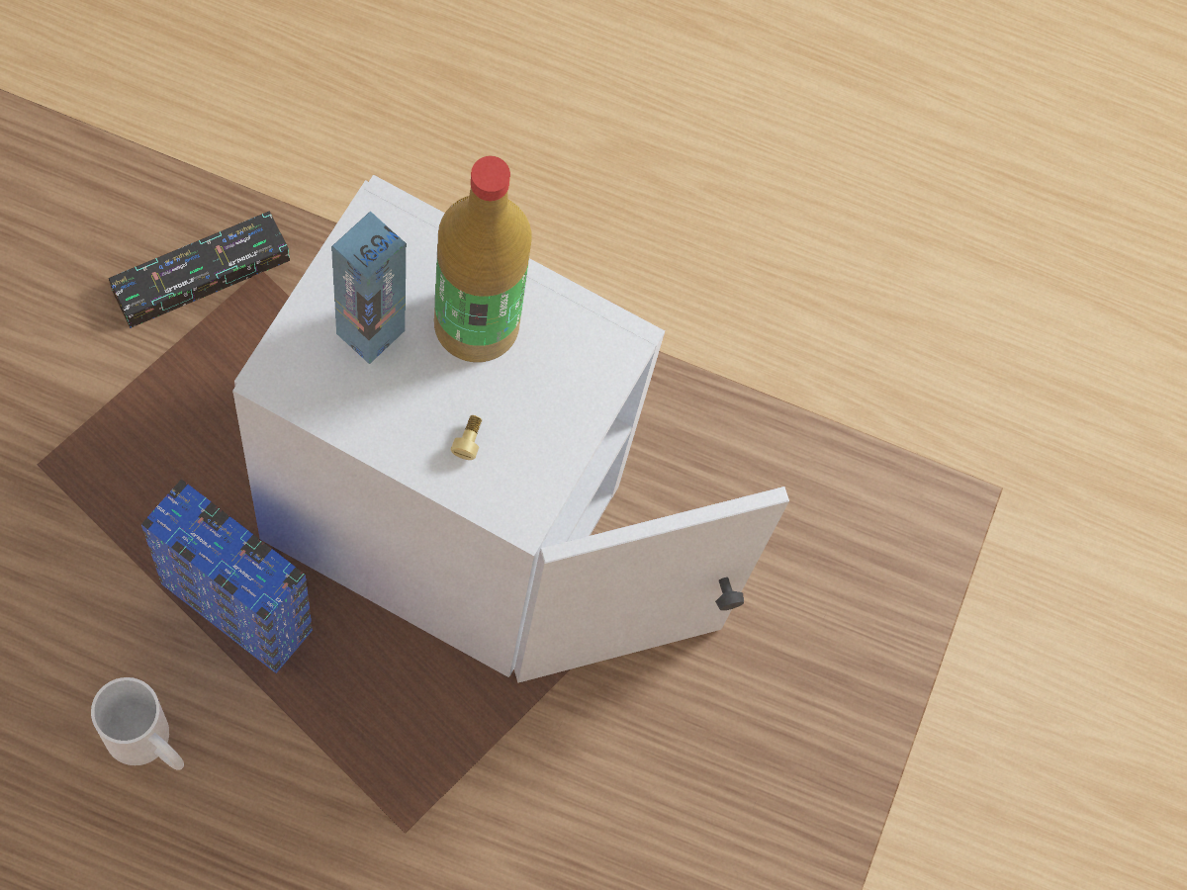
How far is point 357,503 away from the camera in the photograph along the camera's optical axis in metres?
2.129

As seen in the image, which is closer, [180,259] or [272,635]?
[272,635]

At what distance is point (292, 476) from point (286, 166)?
4.525ft

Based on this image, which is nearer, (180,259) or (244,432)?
(244,432)

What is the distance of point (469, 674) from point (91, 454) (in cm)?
46.3

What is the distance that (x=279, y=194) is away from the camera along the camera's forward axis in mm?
3439

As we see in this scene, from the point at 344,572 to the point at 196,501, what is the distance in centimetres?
21.0

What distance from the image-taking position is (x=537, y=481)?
6.606ft

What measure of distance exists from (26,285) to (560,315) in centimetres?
73.6

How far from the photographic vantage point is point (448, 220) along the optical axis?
6.118 ft

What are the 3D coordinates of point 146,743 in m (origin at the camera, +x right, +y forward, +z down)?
(-0.437, 2.280, 0.292)

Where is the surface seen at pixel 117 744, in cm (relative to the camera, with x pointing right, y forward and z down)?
(-46.1, 225.5, 29.0)

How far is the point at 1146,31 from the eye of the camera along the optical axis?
3.652 metres

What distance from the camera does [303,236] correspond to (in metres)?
2.556

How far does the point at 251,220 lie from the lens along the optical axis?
2520 mm

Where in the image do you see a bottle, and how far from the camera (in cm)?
(482,267), 186.0 cm

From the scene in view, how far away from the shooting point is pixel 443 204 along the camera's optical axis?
3455mm

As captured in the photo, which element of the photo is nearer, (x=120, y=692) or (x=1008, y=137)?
(x=120, y=692)
